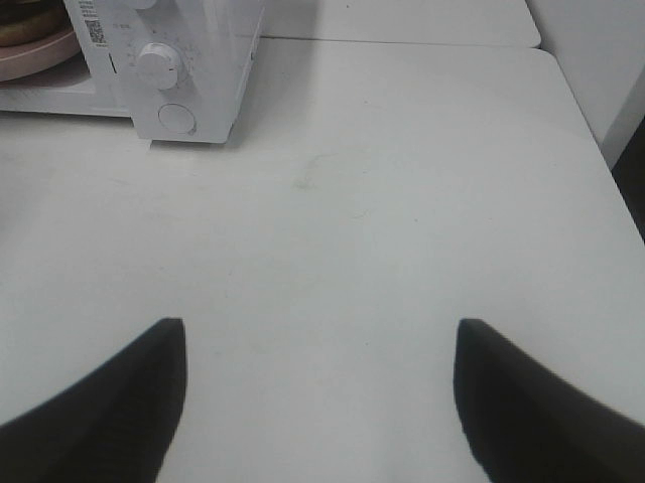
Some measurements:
Checking: how far is the point at 170,239 from my camera right now? 45.8 cm
Camera-to-point at 507,95 range? 62.0 cm
What's the distance to the point at 455,225 from the camera position? 47.3 cm
Quick one: depth of the point at 79,33? 44.3 cm
What's the range from the camera to the point at 519,453? 9.0 cm
